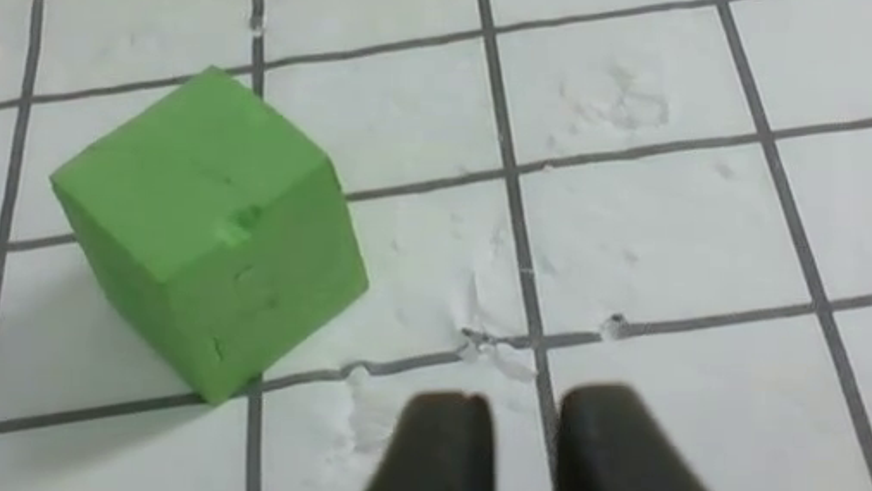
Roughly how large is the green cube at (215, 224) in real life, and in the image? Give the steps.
Physical size ≈ 4.8 cm
Edge pixels: (130, 118), (307, 339)
Size in the image = √((307 − 130)² + (339 − 118)²) = 283 px
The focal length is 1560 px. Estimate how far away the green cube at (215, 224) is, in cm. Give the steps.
Distance = focal length × physical size ÷ size in the image = 1560 × 4.8 ÷ 283 = 26.5 cm
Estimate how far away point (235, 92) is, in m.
0.266
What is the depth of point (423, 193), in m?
0.295
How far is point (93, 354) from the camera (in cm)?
27.7
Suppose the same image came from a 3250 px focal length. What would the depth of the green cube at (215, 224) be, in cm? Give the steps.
Distance = focal length × physical size ÷ size in the image = 3250 × 4.8 ÷ 283 = 55.1 cm
